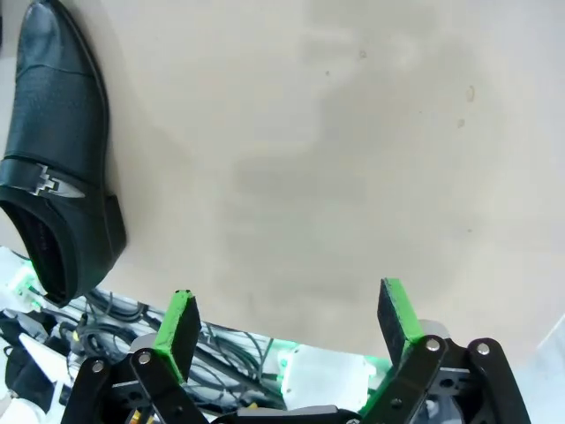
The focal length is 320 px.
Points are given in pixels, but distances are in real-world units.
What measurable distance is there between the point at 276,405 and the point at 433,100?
2.381 feet

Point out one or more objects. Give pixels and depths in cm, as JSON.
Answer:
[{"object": "shoe", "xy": [57, 168], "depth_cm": 20.5}]

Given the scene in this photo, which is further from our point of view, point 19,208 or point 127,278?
point 127,278

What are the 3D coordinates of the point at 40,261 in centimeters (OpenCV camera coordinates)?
(-22.1, 3.7, 23.2)

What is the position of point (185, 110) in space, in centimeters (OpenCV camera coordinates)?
(-7.4, -8.3, 22.7)

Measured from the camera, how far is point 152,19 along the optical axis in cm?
19.2

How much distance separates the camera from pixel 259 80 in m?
0.21

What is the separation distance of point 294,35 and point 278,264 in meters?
0.19

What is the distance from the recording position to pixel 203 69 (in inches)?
8.19

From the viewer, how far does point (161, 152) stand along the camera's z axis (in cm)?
24.9

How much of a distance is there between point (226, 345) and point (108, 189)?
43.2 centimetres

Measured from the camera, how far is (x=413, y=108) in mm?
196

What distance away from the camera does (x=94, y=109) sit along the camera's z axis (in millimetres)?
218

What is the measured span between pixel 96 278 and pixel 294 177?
200mm

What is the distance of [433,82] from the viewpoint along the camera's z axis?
18.4cm

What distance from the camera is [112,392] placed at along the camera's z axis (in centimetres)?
8.3

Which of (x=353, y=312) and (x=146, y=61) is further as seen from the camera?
(x=353, y=312)

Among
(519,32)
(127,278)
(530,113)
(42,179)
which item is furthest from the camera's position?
(127,278)
